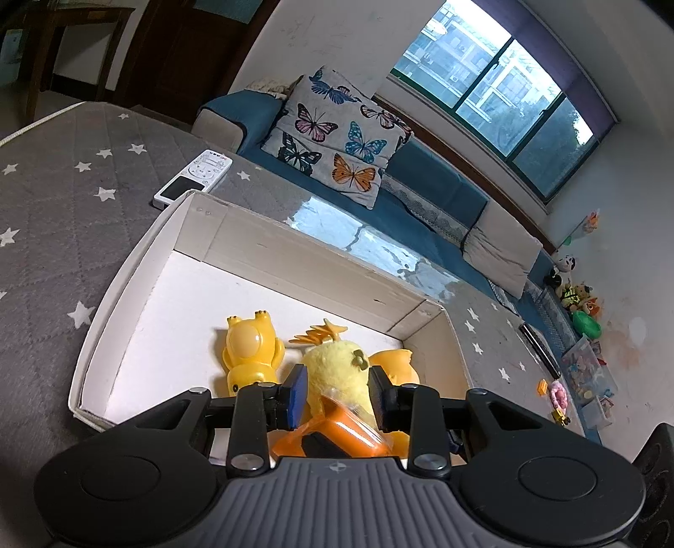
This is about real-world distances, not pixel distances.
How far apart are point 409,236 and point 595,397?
1.511 metres

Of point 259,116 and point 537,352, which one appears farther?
point 259,116

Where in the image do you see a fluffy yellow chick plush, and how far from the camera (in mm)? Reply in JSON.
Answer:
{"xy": [337, 371], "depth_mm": 205}

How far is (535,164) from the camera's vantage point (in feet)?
7.615

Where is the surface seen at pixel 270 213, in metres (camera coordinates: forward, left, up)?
(0.385, 0.088, 0.106)

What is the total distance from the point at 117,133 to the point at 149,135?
0.171 feet

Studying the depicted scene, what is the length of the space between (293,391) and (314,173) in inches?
53.91

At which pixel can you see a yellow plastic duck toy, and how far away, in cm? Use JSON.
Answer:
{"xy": [249, 352], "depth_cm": 19.5}

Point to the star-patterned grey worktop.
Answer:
[50, 235]

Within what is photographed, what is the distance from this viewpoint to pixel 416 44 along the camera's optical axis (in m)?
1.746

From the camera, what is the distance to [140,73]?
1404mm

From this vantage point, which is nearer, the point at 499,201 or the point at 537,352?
the point at 537,352

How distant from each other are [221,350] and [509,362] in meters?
0.480

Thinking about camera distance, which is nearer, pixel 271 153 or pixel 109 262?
pixel 109 262

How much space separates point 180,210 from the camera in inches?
7.94

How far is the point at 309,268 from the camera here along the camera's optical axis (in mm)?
276

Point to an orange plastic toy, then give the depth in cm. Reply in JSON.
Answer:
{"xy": [396, 364], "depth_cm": 24.3}

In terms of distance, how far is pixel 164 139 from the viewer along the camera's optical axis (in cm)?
36.8

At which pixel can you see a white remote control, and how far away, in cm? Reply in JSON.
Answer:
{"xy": [193, 178], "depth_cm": 32.0}

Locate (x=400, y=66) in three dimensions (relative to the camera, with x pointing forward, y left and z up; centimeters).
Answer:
(187.7, -46.8, 174.2)

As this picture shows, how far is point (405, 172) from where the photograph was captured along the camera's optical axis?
1.672 metres

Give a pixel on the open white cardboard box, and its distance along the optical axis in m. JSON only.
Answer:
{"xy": [294, 252], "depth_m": 0.263}

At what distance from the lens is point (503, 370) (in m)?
0.455
